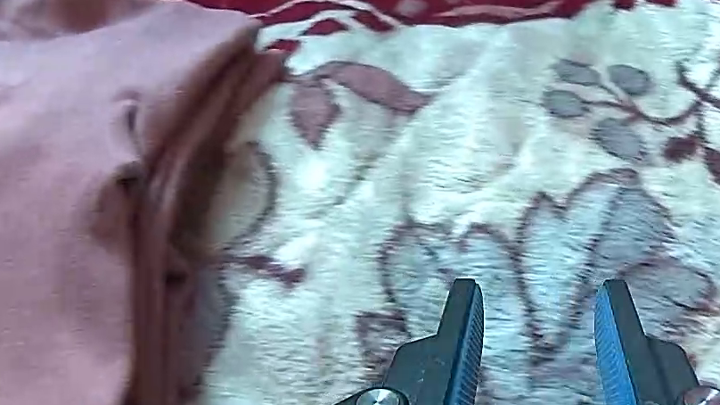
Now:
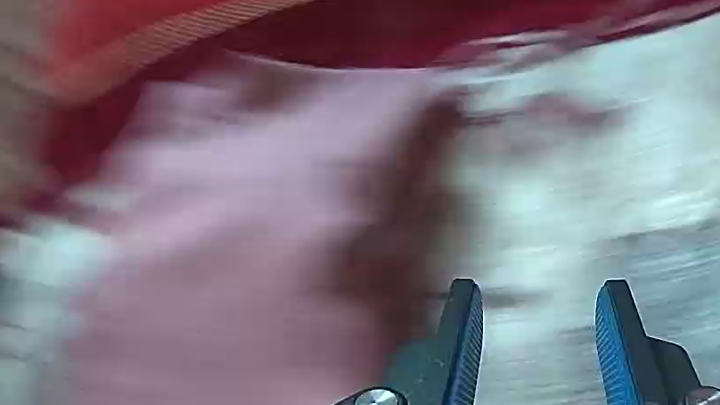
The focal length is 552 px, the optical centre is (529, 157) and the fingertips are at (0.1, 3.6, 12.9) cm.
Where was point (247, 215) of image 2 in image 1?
[42, 136]
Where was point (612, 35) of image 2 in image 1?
[430, 18]
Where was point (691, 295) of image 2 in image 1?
[492, 295]
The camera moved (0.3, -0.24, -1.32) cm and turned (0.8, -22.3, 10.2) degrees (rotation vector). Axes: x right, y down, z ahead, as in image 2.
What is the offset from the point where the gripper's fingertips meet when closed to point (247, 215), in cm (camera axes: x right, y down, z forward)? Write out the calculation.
In image 1: (42, 136)
Lens distortion: too large to triangulate
Depth by eye ≈ 22.3 cm
Right of the camera ≈ -12.7 cm
Down from the camera ≈ 2.6 cm
Offset = (right, down, depth) − fingertips = (-12.7, 2.6, 22.3) − (0.1, 3.6, 12.9) = (-12.8, -1.0, 9.4) cm
Between the fingers? no
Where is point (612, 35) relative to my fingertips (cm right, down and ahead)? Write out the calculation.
In image 1: (430, 18)
Lens distortion: too large to triangulate
Depth by eye ≈ 33.6 cm
Right of the camera ≈ 5.2 cm
Down from the camera ≈ -7.6 cm
Offset = (right, down, depth) − fingertips = (5.2, -7.6, 33.6) − (0.1, 3.6, 12.9) = (5.1, -11.2, 20.7) cm
Between the fingers? no
